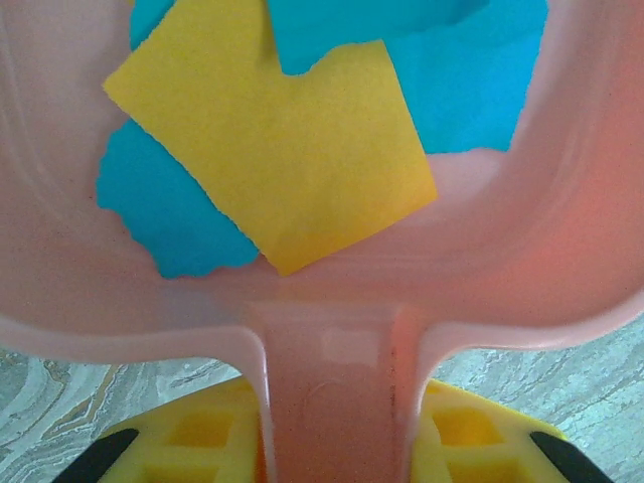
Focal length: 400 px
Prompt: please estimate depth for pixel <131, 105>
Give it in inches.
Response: 3.1 in.

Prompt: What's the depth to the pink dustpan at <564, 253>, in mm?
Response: 81 mm.

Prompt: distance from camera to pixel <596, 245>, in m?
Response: 0.078 m.

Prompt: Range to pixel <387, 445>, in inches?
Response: 2.6 in.

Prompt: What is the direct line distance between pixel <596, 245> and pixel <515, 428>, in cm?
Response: 4.0 cm.

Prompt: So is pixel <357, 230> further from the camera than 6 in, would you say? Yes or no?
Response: No.

